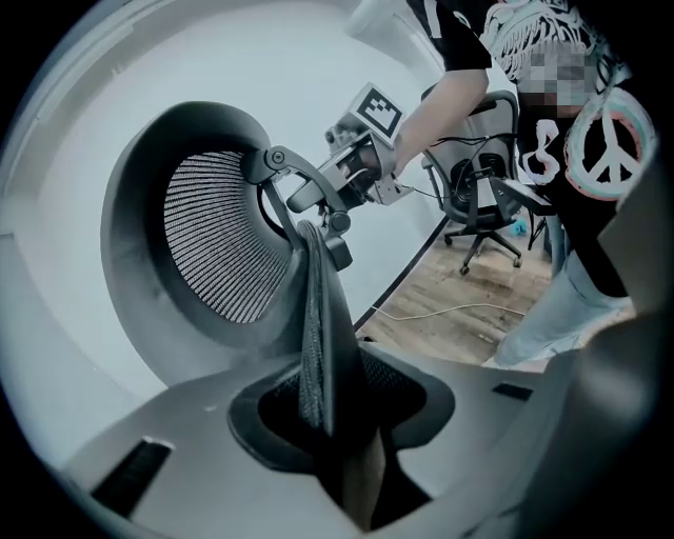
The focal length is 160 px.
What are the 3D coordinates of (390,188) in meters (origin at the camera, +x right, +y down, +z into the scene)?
(0.079, -0.116, 0.210)

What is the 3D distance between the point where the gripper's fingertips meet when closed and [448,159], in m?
0.962

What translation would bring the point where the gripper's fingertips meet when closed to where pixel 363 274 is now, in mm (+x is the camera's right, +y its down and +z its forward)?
(189, -14, 1004)

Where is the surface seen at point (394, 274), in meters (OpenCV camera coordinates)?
(0.467, 0.045, 1.227)

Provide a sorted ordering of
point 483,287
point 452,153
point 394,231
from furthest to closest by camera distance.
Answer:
point 394,231
point 483,287
point 452,153

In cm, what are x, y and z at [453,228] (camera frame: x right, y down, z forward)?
(109.0, -37.0, 126.0)

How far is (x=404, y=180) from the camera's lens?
108.6cm

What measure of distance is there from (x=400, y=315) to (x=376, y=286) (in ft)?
0.905

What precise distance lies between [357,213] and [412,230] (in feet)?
1.756

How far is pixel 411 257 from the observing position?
1.266 meters

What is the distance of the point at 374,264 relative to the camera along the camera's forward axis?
1133 mm

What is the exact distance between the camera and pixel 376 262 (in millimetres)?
1135

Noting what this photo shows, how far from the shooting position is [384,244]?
1.134 m

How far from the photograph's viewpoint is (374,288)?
117.6 centimetres

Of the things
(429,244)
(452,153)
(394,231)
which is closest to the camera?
(452,153)

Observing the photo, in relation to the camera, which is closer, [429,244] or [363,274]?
[363,274]

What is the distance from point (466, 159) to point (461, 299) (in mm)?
819

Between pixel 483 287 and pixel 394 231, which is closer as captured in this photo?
pixel 483 287

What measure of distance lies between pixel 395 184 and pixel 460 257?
4.045 feet

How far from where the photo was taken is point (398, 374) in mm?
67

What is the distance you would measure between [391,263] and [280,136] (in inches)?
43.31

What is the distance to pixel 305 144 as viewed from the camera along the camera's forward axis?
2.328 feet

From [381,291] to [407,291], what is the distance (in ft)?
0.663

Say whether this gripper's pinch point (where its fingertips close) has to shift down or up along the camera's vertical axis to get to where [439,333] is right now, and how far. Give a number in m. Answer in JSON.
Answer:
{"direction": "down", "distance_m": 0.339}

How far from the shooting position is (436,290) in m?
1.026

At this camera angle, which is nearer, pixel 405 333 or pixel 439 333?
pixel 439 333
